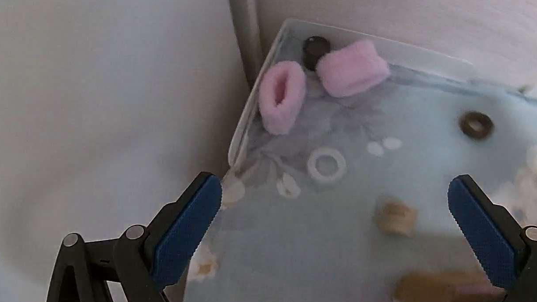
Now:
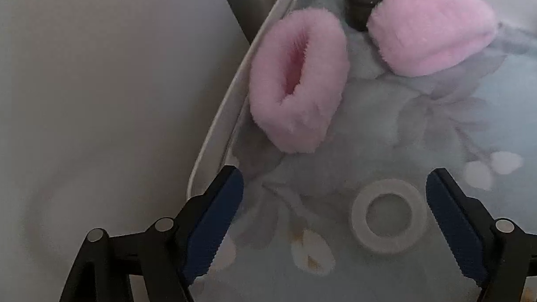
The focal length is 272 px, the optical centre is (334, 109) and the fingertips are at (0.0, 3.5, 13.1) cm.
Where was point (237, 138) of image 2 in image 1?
[249, 126]
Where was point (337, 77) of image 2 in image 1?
[301, 96]
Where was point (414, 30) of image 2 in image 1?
[341, 72]
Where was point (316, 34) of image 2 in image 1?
[291, 75]
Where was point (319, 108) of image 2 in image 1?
[292, 112]
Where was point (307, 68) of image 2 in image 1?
[287, 91]
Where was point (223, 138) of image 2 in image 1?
[244, 126]
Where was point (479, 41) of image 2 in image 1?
[378, 78]
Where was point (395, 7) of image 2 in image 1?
[331, 59]
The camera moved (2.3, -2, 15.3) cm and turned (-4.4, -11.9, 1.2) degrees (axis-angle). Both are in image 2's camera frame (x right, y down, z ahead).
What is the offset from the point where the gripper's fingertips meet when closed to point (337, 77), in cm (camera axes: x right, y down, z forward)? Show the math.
Same point in image 1: (301, 96)
Lens distortion: small
Corrected for the turn = (301, 96) rotated by (4.4, 11.9, -1.2) degrees = (357, 75)
Disparity in x = 357 - 337 = 20 px
Pixels from centre = 357 - 334 = 23 px
Depth = (focal length · move right - pixels from centre · move ahead) / disparity = (272 · 2.3 - 23 · 15.3) / 20 = (625.6 - 351.9) / 20 = 273.7 / 20 = 13.7 cm
Right of the camera = (x - centre x) · depth / focal length = (337 - 334) · 13.7 / 272 = 0.2 cm
Down from the camera = (y - centre y) · depth / focal length = (77 - 109) · 13.7 / 272 = -1.6 cm
Offset = (right, down, depth) - fingertips = (0.2, -1.6, 13.7) - (0.0, 3.5, 13.1) = (0.2, -5.1, 0.6) cm
Between the fingers? no
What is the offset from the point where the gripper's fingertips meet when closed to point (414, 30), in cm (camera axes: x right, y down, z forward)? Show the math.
Same point in image 1: (341, 72)
Lens distortion: too large to triangulate
Estimated depth ≈ 15.5 cm
Right of the camera ≈ 4.8 cm
Down from the camera ≈ -4.8 cm
Offset = (right, down, depth) - fingertips = (4.8, -4.8, 15.5) - (0.0, 3.5, 13.1) = (4.8, -8.3, 2.4) cm
Between the fingers? no
